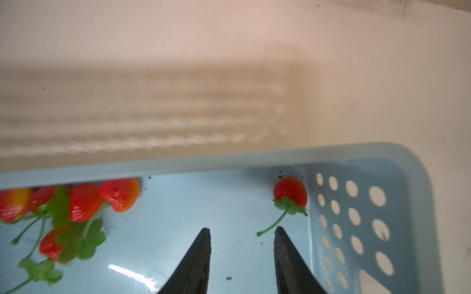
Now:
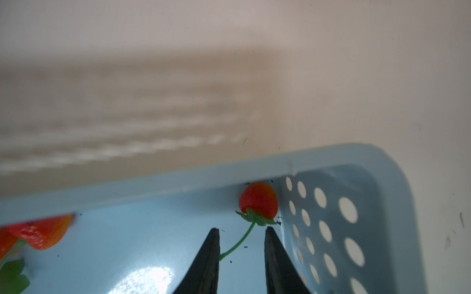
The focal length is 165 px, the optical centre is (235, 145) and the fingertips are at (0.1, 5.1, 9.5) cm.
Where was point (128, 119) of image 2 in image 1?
[174, 115]
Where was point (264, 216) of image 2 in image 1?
[297, 204]
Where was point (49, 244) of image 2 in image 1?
[125, 208]
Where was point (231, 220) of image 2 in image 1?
[266, 206]
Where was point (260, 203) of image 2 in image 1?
[293, 194]
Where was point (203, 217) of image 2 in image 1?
[243, 200]
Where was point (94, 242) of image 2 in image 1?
[155, 213]
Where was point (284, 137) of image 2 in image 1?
[317, 139]
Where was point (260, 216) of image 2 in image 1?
[294, 203]
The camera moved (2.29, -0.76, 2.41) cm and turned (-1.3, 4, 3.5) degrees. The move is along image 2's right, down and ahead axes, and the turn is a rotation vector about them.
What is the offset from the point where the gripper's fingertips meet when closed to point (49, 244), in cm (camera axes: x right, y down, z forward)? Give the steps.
Match in image 1: (125, 208)
Lens distortion: small
Corrected for the turn = (125, 208) rotated by (1.3, -4, -3.5) degrees = (113, 214)
Shift in x = 113 − 49 = 64 px
Pixels from centre = 113 − 235 = -122 px
Depth = (focal length × move right − pixels from centre × move ahead) / shift = (165 × 2.29 − (-122) × 2.41) / 64 = (377.85 − (-294.02)) / 64 = 671.87 / 64 = 10.5 cm
Right of the camera ≈ -11.8 cm
Down from the camera ≈ 5.9 cm
From the fingertips = (right, down, depth) − fingertips = (-11.8, 5.9, 10.5) − (0.1, 5.1, 9.5) = (-11.9, 0.8, 1.0) cm
Would the fingertips close on that exact spot? no
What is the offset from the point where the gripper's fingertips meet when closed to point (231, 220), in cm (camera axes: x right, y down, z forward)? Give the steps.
Match in image 1: (266, 206)
Lens distortion: small
Corrected for the turn = (266, 206) rotated by (1.3, -4, -3.5) degrees = (257, 200)
Shift in x = 257 − 231 = 26 px
Pixels from centre = 257 − 235 = 22 px
Depth = (focal length × move right − pixels from centre × move ahead) / shift = (165 × 2.29 − 22 × 2.41) / 26 = (377.85 − 53.02) / 26 = 324.83 / 26 = 12.5 cm
Right of the camera ≈ -0.3 cm
Down from the camera ≈ 5.3 cm
From the fingertips = (right, down, depth) − fingertips = (-0.3, 5.3, 12.5) − (0.1, 5.1, 9.5) = (-0.4, 0.2, 3.0) cm
Would the fingertips close on that exact spot? no
